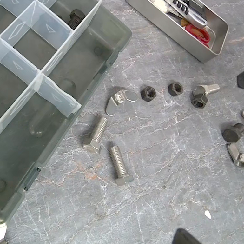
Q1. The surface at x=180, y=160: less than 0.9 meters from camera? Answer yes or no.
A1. yes

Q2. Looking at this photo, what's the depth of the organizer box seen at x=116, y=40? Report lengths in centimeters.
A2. 34.4 centimeters

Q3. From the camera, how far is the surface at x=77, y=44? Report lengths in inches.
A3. 13.1 inches

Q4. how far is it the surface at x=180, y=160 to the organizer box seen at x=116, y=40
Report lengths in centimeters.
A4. 20.6 centimeters

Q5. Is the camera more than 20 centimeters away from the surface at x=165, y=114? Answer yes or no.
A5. yes

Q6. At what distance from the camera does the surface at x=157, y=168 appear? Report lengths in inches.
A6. 13.9 inches

